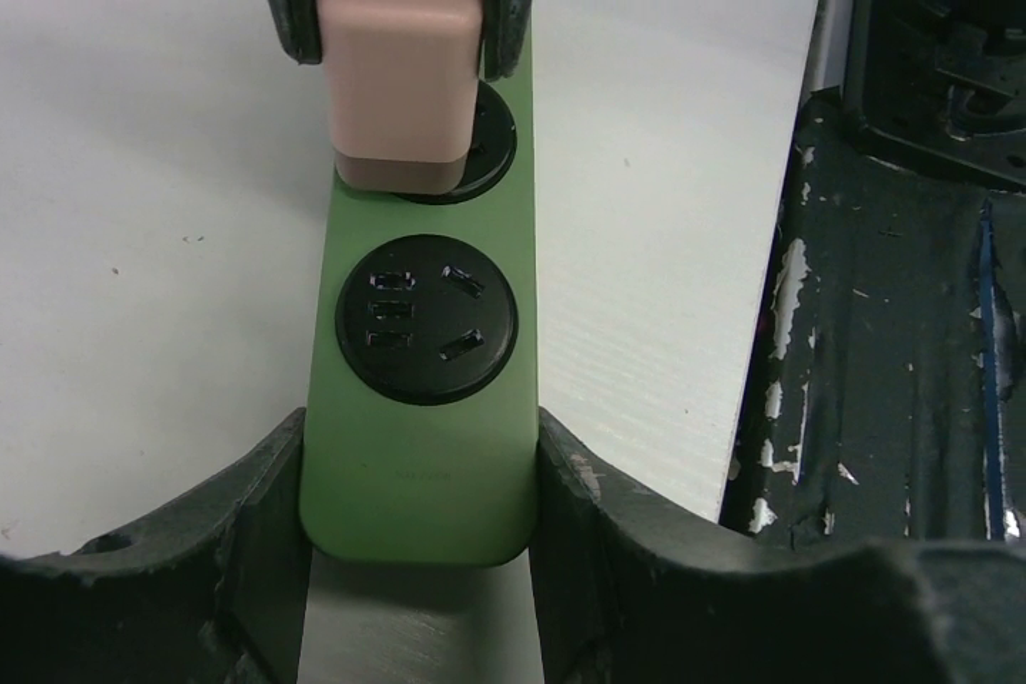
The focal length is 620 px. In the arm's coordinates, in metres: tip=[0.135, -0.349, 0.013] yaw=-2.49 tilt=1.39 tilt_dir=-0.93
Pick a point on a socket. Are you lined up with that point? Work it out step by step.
Socket: at (428, 309)
Where the gripper would land, going straight down: (423, 420)
Gap right in the image ≈ -0.002 m
Gap up in the image ≈ 0.010 m
Image right, in the arm's axes = (cos(yaw), sin(yaw)) = (cos(-2.49), sin(-2.49)) = (-0.795, -0.606)
Image up, in the arm's axes = (-sin(yaw), cos(yaw)) = (0.606, -0.795)
Move = gap right × image right + gap up × image up = -0.002 × (-0.795, -0.606) + 0.010 × (0.606, -0.795) = (0.008, -0.007) m
New position = tip + move = (0.135, -0.349) + (0.008, -0.007) = (0.143, -0.356) m
Distance to move = √(0.008² + (-0.007)²) = 0.011 m
Lined up (within 0.02 m)? 0.011 < 0.02, so yes
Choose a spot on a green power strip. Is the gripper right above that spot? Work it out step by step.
Green power strip: at (419, 470)
Where the gripper would land, going straight down: (423, 420)
Gap right in the image ≈ -0.003 m
Gap up in the image ≈ -0.020 m
Image right, in the arm's axes = (cos(yaw), sin(yaw)) = (cos(-2.49), sin(-2.49)) = (-0.795, -0.606)
Image up, in the arm's axes = (-sin(yaw), cos(yaw)) = (0.606, -0.795)
Move = gap right × image right + gap up × image up = -0.003 × (-0.795, -0.606) + (-0.020) × (0.606, -0.795) = (-0.010, 0.018) m
New position = tip + move = (0.135, -0.349) + (-0.010, 0.018) = (0.125, -0.331) m
Distance to move = √((-0.010)² + 0.018²) = 0.021 m
Lined up (within 0.02 m)? 0.021 ≥ 0.02, so no
